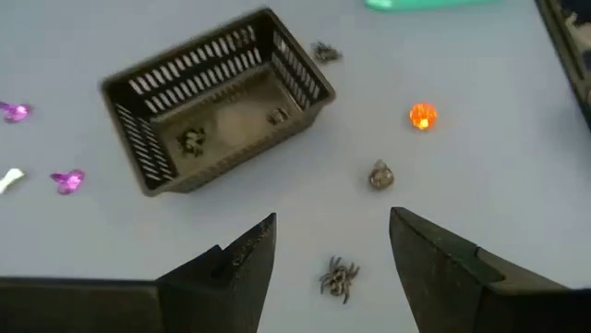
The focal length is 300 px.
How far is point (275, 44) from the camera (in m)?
0.268
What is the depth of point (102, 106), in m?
0.288
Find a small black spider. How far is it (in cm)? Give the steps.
Pixel: (335, 280)
Edges: (331, 294), (345, 266)
Size in the image = sqrt((345 - 331)^2 + (294 - 266)^2) = 31 px
Physical size ≈ 2.3 cm
Depth = focal length * physical size / size in the image = 300 * 2.3 / 31 = 22.3 cm
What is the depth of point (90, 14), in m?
0.332
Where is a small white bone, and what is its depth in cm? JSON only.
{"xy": [15, 174], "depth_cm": 26.0}
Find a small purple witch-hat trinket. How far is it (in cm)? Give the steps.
Pixel: (68, 180)
Edges: (57, 184), (83, 180)
Size in the image = sqrt((83 - 57)^2 + (184 - 180)^2) = 26 px
Physical size ≈ 2.1 cm
Depth = focal length * physical size / size in the image = 300 * 2.1 / 26 = 24.2 cm
